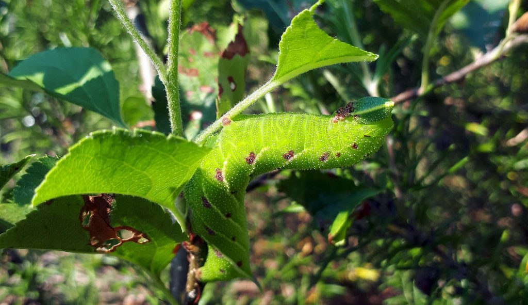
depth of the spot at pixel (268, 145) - 138 millimeters
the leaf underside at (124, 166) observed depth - 117 millimeters
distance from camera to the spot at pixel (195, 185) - 146 millimeters
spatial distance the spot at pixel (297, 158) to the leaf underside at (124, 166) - 43 millimeters
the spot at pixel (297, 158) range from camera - 139 millimeters
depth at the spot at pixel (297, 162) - 139 millimeters
